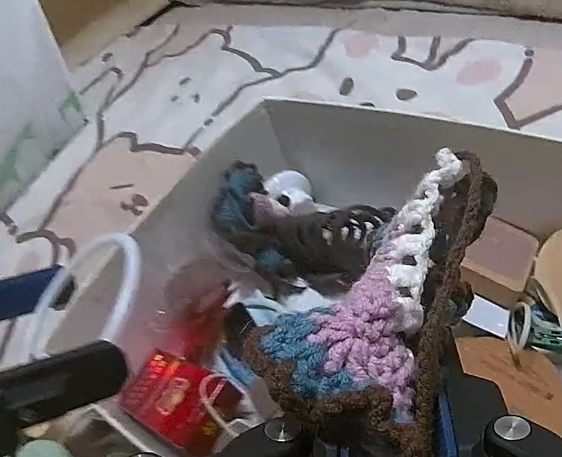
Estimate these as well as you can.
Q: distance between the box at (466, 133) and the spot at (158, 89)? -> It's about 527 millimetres.
Q: distance between the spot at (30, 92) and the spot at (218, 42)? -> It's about 319 millimetres.
Q: distance between the spot at (164, 332) and the spot at (457, 44)? -> It's about 484 millimetres.
Q: distance between the spot at (130, 41) and the spot at (158, 300)? -> It's about 681 millimetres.
